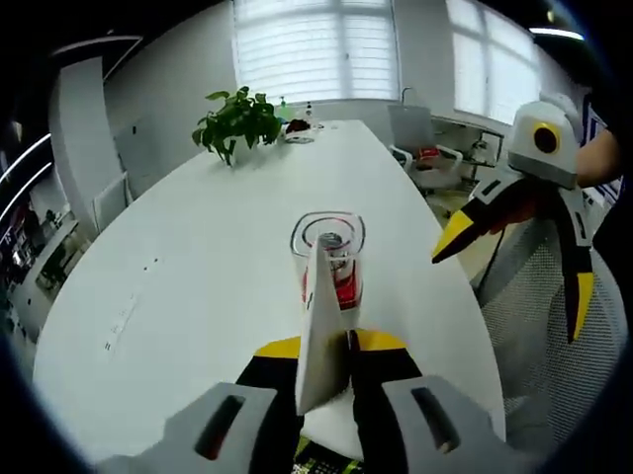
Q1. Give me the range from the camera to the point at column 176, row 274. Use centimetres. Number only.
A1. 32.5

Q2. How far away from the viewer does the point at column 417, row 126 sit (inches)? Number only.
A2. 55.4

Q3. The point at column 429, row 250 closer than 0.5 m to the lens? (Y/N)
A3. Y.

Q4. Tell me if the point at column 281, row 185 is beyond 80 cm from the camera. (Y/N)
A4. N.

